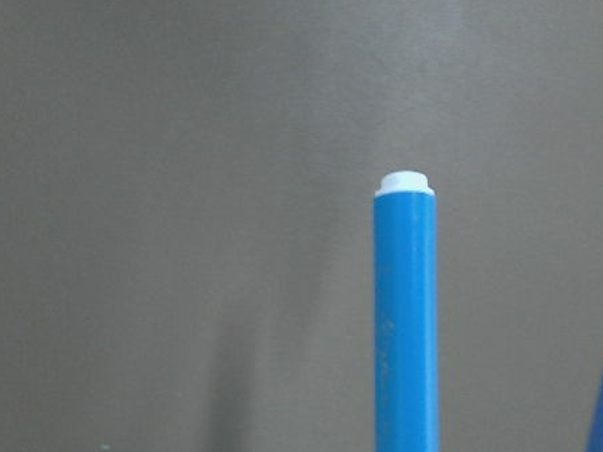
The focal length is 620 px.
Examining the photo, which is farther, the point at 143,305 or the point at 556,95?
the point at 556,95

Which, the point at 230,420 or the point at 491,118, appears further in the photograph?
the point at 491,118

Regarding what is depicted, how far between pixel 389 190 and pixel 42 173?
16.7cm

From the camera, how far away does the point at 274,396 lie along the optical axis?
254 mm

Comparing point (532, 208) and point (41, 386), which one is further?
point (532, 208)

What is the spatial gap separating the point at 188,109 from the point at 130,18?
0.144 ft

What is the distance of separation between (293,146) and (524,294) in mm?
121

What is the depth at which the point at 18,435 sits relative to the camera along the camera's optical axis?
9.52 inches

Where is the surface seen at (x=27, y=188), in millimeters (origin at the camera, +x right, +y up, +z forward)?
(-106, 14, 254)

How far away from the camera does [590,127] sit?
283 mm

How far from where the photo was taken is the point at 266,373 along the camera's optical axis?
25.5cm

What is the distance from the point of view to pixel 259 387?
254 mm

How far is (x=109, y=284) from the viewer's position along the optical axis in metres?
0.252

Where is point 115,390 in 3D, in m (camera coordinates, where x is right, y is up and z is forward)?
(-0.073, -0.065, 0.248)

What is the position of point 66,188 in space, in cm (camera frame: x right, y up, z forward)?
(-9.2, 1.5, 25.5)

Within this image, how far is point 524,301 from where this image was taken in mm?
270

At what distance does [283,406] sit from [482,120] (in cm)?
15.2

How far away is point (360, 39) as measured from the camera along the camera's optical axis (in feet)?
0.904

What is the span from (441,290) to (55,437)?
0.544 ft

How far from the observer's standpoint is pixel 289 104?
0.269 metres
